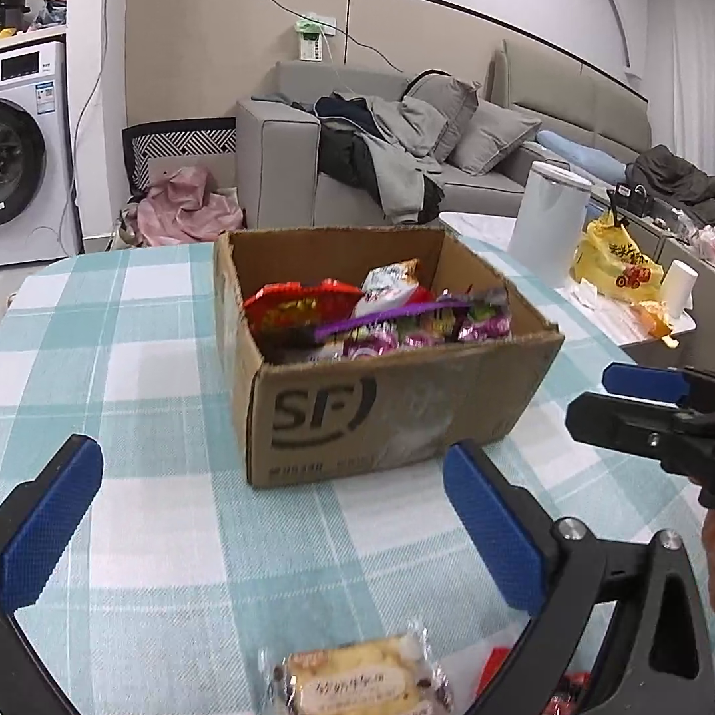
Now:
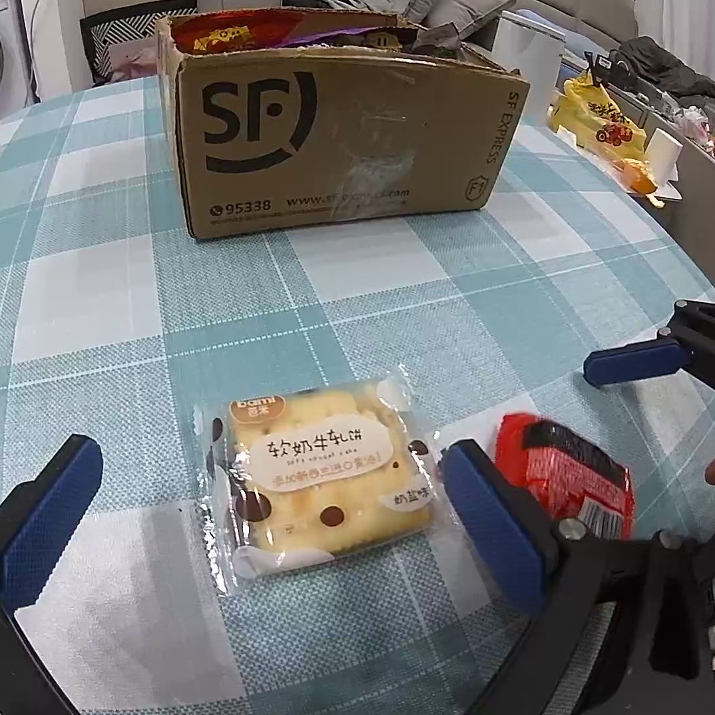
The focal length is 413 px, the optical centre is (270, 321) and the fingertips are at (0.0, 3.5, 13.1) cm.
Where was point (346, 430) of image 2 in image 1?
[373, 674]
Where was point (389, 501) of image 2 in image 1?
out of view
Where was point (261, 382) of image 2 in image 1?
[309, 628]
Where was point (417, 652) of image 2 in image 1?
out of view
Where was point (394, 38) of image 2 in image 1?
[448, 310]
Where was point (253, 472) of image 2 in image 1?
[305, 703]
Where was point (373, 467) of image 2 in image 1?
[389, 698]
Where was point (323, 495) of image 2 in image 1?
out of view
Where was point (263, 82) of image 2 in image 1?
[331, 387]
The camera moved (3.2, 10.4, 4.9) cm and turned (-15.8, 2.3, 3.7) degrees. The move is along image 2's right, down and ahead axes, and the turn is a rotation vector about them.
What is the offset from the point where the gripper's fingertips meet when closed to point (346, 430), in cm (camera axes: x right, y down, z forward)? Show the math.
Same point in image 1: (373, 674)
Lens distortion: too large to triangulate
Estimated depth ≈ 17.4 cm
Right of the camera = (x - centre x) · depth / focal length = (346 - 270) · 17.4 / 413 = 3.2 cm
Down from the camera = (y - centre y) · depth / focal length = (430 - 321) · 17.4 / 413 = 4.6 cm
From the fingertips = (right, down, depth) - fingertips = (3.2, 4.6, 17.4) - (0.0, 3.5, 13.1) = (3.2, 1.1, 4.3) cm
Would the fingertips close on that exact spot? no
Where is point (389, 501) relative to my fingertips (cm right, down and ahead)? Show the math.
Same point in image 1: out of view, so can't triangulate
Estimated depth ≈ 15.6 cm
Right of the camera ≈ 5.0 cm
Down from the camera ≈ 7.5 cm
From the fingertips = (right, down, depth) - fingertips = (5.0, 7.5, 15.6) - (0.0, 3.5, 13.1) = (5.0, 4.0, 2.5) cm
Would the fingertips close on that exact spot? no
